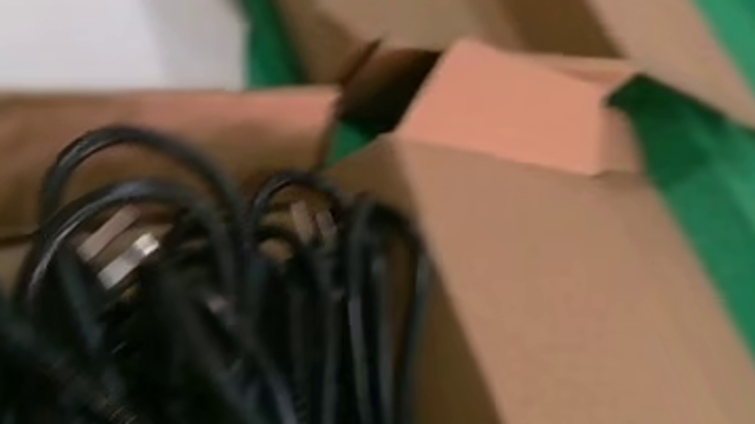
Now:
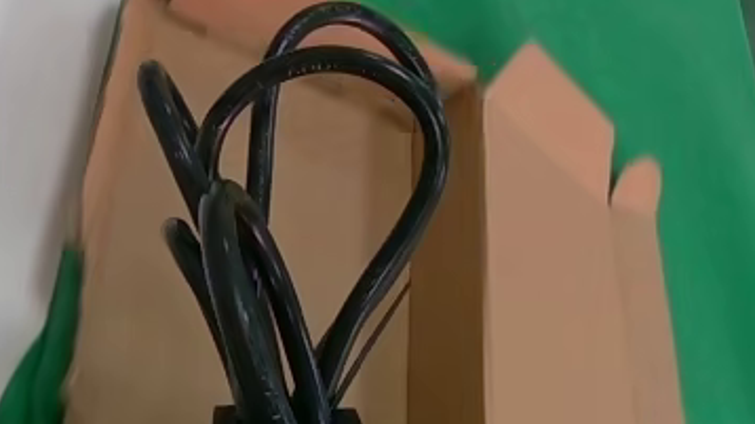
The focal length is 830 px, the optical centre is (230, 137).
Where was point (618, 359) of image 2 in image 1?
out of view
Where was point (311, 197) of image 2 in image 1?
out of view
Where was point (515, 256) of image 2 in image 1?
out of view
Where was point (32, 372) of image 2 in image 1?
[255, 53]
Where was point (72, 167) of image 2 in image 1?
out of view
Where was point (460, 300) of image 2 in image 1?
out of view
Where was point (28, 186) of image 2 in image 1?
out of view
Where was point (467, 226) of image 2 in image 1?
out of view
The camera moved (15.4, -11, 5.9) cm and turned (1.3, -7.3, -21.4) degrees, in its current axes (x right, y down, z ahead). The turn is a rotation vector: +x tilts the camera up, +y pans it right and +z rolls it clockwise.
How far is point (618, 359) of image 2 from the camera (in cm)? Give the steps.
Same point in image 1: out of view, so can't triangulate
Depth ≈ 50.0 cm
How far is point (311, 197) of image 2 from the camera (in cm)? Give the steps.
Same point in image 1: out of view, so can't triangulate
Depth ≈ 43.3 cm
